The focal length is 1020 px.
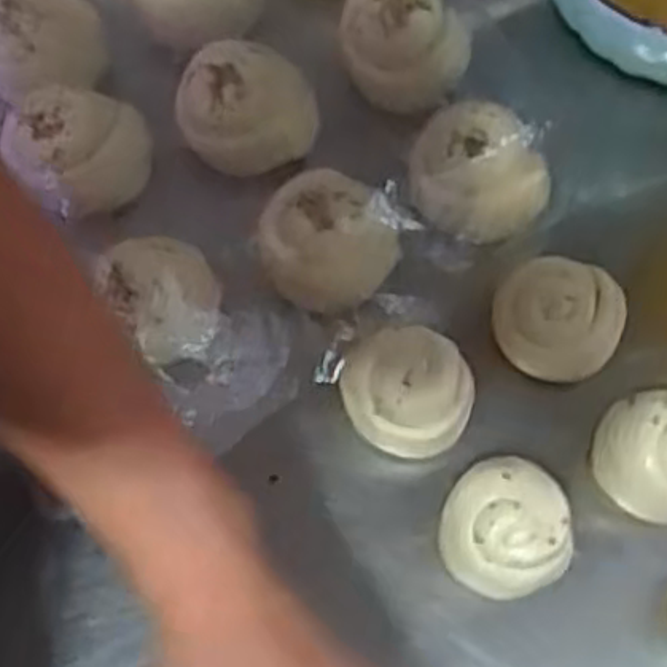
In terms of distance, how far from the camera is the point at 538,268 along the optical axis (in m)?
0.512

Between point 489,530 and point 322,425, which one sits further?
point 322,425

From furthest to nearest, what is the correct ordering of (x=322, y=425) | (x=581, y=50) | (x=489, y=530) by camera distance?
(x=581, y=50) → (x=322, y=425) → (x=489, y=530)

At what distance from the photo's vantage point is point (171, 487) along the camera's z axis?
14.39 inches

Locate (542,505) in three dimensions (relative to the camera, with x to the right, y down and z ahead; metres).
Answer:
(0.095, 0.079, 0.465)

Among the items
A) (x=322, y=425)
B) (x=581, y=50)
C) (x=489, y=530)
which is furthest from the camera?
(x=581, y=50)

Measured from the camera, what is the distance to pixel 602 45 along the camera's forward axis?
580mm

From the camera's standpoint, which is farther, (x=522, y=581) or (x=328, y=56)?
(x=328, y=56)

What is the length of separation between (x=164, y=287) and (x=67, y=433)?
0.502ft

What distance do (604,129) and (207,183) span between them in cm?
26.1

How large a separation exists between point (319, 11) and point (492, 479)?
31.9 cm

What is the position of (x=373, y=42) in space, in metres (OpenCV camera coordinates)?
(0.022, -0.158, 0.566)

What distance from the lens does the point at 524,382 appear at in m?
0.542

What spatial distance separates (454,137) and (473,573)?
0.724ft

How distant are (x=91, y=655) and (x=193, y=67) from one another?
0.311 m

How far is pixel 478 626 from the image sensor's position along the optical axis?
0.497 metres

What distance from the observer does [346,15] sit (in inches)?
22.90

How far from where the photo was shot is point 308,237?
520 mm

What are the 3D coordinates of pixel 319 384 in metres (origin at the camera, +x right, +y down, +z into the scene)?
(-0.008, 0.027, 0.542)

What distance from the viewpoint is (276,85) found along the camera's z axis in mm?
545

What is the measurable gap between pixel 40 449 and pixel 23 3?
299mm

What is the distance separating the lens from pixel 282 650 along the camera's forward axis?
0.359 metres

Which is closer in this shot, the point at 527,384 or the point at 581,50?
the point at 527,384
